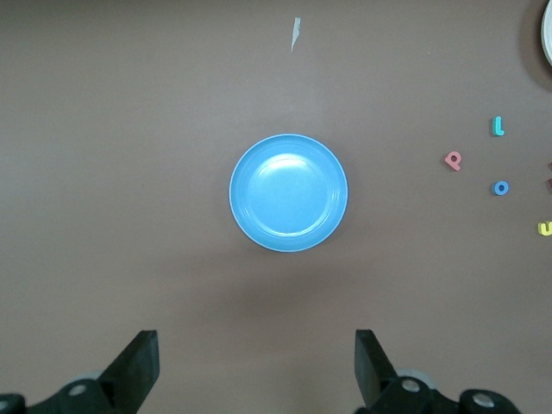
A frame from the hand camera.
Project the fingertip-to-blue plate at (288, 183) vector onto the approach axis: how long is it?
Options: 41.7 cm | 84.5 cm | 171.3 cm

41.7 cm

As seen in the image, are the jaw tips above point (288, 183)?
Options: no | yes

no

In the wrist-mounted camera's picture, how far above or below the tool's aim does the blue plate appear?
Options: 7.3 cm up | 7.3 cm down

7.3 cm up

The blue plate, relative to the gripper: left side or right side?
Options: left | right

right

